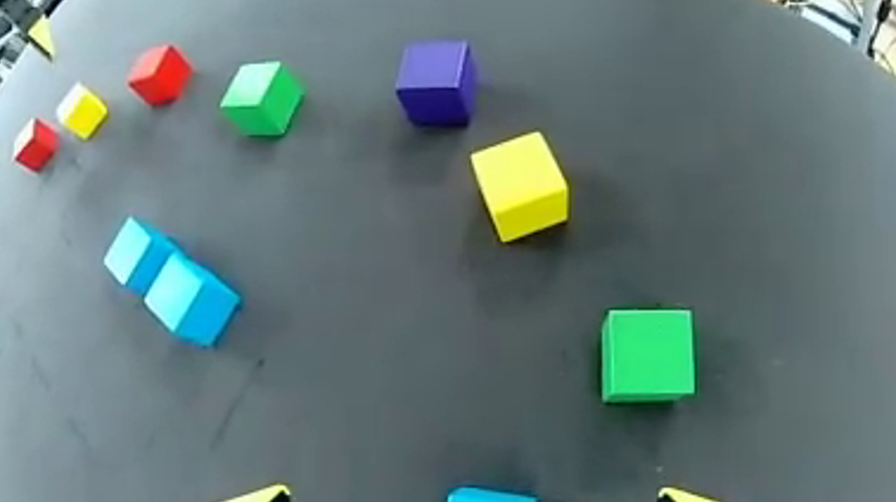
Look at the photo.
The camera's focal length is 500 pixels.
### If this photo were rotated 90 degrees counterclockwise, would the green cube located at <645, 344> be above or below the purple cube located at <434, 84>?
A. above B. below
A.

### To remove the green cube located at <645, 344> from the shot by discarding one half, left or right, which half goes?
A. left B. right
B.

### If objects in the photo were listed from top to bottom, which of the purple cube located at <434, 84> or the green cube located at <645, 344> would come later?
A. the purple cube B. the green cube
B.

